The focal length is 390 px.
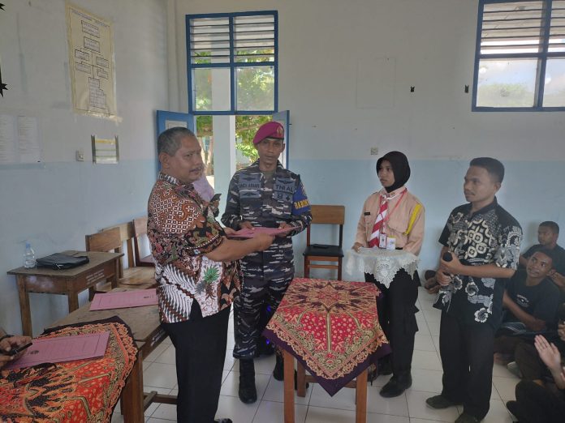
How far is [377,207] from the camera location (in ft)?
8.39

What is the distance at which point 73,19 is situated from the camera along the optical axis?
3248 millimetres

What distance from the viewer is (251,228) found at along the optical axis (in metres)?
2.30

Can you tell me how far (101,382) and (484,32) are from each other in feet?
16.7

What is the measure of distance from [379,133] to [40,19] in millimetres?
3577

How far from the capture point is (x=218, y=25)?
4.94m

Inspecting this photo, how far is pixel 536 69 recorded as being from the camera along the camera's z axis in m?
4.50

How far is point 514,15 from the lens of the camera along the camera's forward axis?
442 cm

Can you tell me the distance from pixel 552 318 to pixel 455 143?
2.41 meters

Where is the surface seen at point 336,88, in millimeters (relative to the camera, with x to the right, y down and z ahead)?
(667, -1520, 4773)

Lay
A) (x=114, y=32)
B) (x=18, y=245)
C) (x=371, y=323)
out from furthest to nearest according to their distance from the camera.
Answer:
1. (x=114, y=32)
2. (x=18, y=245)
3. (x=371, y=323)

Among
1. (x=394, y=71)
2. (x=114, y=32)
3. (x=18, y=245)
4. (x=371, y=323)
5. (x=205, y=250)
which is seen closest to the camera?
(x=205, y=250)

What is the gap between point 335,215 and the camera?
4.79 metres

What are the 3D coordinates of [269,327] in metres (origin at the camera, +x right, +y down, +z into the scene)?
(-0.06, 0.58, 1.91)

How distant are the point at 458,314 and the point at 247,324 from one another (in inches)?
51.4

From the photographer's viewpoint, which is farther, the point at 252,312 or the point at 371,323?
the point at 252,312

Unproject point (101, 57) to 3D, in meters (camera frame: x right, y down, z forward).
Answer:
(-1.69, -1.43, 3.60)

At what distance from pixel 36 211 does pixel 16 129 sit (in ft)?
2.02

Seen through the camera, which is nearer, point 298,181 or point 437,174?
point 298,181

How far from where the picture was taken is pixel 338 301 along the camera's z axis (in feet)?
6.77

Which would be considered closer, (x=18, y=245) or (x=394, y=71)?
(x=18, y=245)

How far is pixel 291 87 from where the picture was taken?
486 centimetres

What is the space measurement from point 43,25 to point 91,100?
27.2 inches
